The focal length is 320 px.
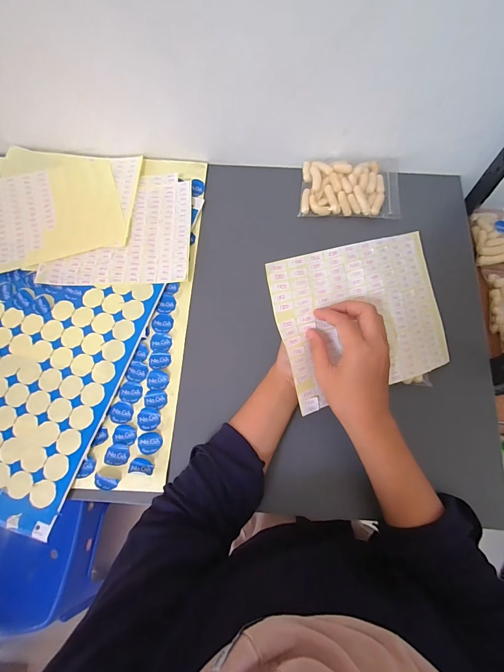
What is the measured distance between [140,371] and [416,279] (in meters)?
0.363

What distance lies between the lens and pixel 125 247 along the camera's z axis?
47.4 centimetres

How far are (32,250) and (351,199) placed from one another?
46.7cm

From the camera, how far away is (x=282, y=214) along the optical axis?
1.640 ft

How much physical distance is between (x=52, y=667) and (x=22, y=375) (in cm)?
32.7

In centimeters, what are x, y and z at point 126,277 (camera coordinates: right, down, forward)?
(-17.5, -8.0, 46.1)

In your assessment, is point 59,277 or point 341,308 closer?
point 341,308

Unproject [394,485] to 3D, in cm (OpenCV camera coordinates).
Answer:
(13.3, 13.9, 28.0)

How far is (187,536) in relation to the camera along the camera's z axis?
28.1 centimetres

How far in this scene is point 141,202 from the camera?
0.498 m

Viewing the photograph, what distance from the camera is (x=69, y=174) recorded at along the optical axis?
20.77 inches

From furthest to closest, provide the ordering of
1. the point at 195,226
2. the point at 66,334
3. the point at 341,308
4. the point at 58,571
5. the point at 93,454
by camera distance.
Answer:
the point at 58,571
the point at 195,226
the point at 66,334
the point at 93,454
the point at 341,308

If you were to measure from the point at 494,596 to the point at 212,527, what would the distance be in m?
0.249

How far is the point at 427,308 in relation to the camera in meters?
0.375

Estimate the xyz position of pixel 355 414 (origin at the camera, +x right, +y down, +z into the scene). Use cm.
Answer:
(9.7, 7.4, 28.7)

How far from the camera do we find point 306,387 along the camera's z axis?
1.096 ft

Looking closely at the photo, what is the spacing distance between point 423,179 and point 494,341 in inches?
11.94

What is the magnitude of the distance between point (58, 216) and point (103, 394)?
0.958ft

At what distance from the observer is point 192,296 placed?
0.449 m

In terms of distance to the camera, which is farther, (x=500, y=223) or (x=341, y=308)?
(x=500, y=223)

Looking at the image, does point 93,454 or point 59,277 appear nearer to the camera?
point 93,454

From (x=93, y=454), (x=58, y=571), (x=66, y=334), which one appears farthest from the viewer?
(x=58, y=571)

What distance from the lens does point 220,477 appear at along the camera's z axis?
1.020 feet
